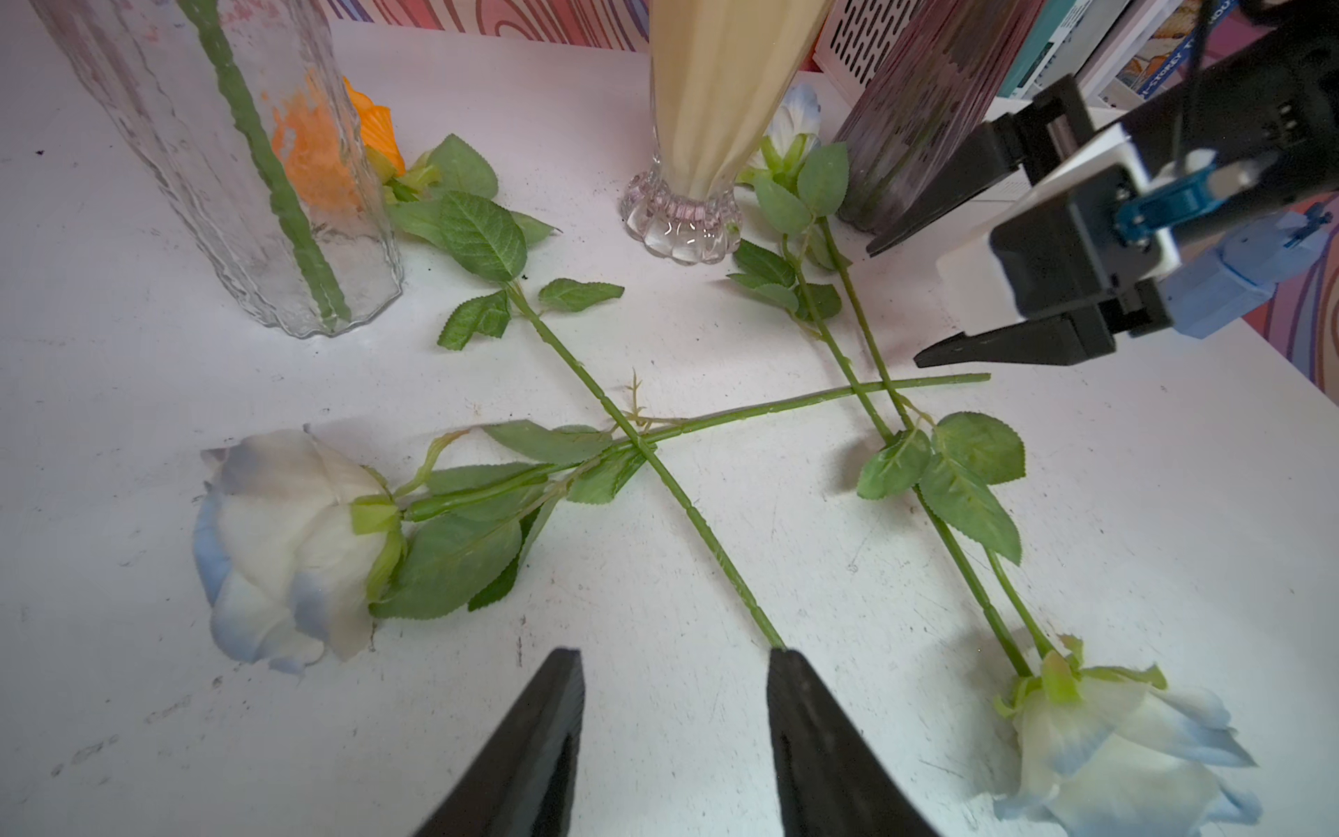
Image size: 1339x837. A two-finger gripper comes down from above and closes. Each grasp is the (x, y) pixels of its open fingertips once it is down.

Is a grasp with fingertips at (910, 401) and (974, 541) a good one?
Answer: No

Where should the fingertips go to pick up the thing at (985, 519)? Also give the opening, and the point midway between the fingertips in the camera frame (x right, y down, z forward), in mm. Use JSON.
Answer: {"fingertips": [[874, 428], [1006, 503]], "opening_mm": 82, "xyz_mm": [153, 29, 266]}

